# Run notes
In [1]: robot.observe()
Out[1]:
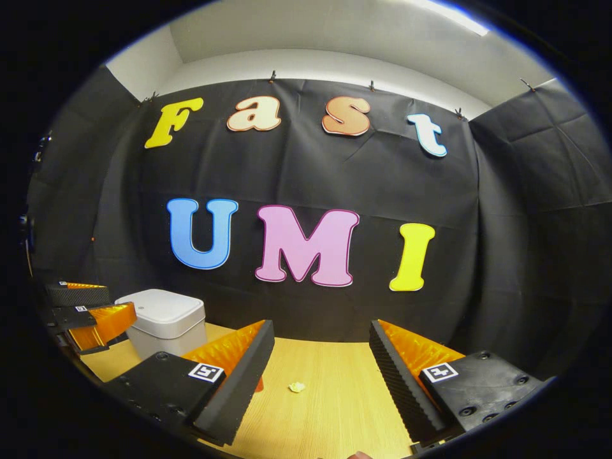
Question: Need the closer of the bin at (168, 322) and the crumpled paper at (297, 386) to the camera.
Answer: The bin

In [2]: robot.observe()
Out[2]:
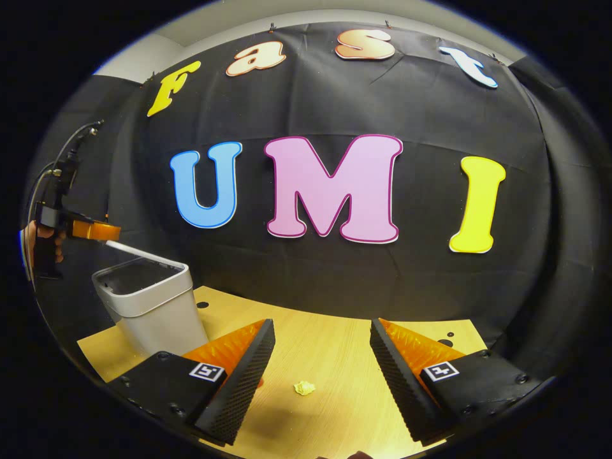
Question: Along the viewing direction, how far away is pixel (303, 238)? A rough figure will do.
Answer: 0.56m

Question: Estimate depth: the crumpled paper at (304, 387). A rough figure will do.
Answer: 0.31m

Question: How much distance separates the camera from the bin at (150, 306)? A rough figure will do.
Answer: 0.26m

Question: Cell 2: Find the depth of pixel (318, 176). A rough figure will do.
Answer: 0.50m

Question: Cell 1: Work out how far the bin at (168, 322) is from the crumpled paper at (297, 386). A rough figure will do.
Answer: 0.42m

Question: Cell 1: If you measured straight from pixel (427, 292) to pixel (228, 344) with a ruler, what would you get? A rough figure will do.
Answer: 0.82m

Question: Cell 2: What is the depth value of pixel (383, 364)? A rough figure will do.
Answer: 0.09m

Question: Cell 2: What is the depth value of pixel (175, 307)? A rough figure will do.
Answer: 0.32m

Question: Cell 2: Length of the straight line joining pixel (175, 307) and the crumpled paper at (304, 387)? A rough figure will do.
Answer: 0.33m

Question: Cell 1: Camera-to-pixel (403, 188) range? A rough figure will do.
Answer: 0.72m

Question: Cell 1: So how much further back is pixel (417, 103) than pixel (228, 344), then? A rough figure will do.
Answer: 0.68m

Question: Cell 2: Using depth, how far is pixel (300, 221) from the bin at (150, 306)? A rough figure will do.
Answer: 0.43m

